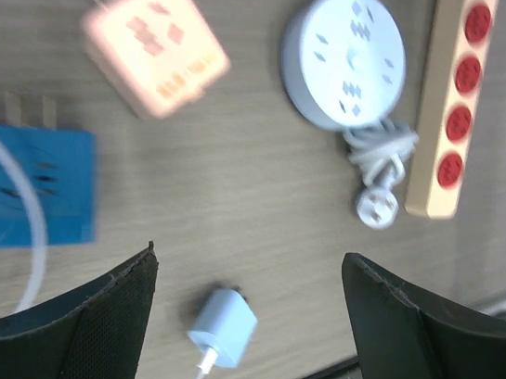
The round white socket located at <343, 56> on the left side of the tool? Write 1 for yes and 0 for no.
0
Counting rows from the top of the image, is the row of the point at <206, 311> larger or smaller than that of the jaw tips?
Larger.
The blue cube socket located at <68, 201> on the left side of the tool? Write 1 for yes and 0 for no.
1
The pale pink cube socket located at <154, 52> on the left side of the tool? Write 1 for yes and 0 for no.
1
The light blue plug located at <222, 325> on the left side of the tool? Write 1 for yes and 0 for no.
1
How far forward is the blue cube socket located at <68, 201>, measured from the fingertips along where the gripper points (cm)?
4 cm.
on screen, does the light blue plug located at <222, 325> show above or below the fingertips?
Below.
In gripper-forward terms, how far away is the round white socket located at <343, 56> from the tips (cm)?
18 cm.
